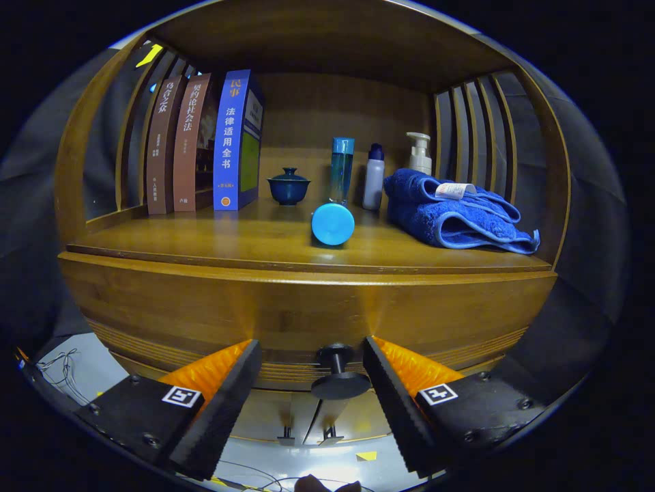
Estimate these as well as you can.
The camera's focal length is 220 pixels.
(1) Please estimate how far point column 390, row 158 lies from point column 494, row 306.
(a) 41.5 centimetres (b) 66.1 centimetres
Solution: (a) 41.5 centimetres
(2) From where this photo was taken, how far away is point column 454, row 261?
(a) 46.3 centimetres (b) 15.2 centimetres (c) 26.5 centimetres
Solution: (b) 15.2 centimetres
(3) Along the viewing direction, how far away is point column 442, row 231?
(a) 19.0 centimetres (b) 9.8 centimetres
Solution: (a) 19.0 centimetres
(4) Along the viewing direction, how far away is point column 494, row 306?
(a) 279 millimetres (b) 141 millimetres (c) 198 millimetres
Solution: (b) 141 millimetres
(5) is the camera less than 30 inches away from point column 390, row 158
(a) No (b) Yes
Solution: (b) Yes
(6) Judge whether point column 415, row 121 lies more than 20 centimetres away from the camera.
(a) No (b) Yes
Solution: (b) Yes
